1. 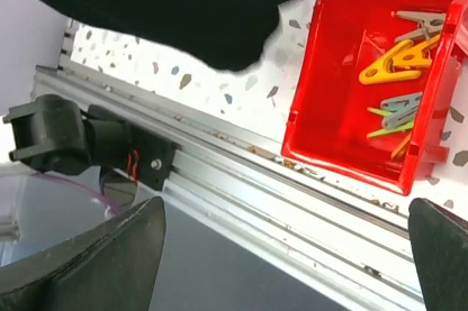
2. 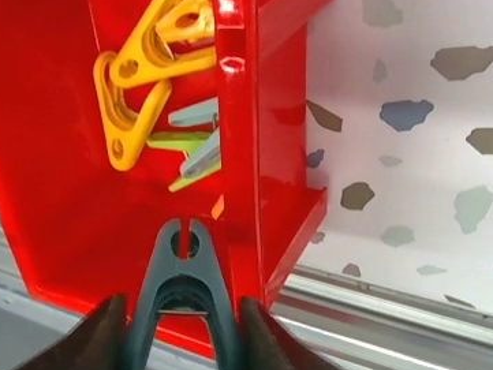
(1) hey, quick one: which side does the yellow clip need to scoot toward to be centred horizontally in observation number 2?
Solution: Right
